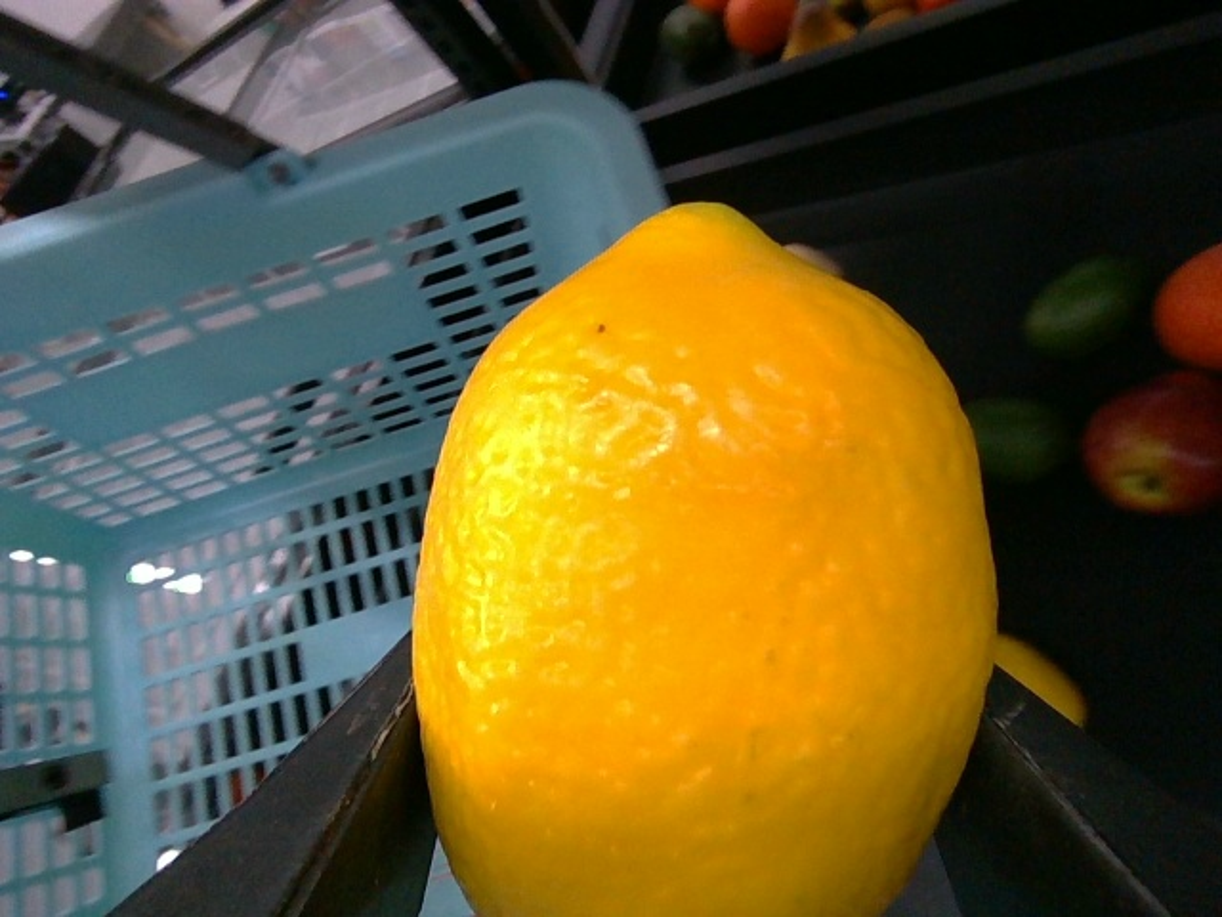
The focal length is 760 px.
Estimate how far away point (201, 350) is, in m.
0.303
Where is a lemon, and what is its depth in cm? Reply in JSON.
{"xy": [707, 597], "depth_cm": 6.2}
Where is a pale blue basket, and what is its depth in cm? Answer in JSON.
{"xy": [239, 354], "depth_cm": 31.1}
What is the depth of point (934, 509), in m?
0.067
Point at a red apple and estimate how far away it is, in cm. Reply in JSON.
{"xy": [1152, 444], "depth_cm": 40.6}
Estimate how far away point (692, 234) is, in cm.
8.1
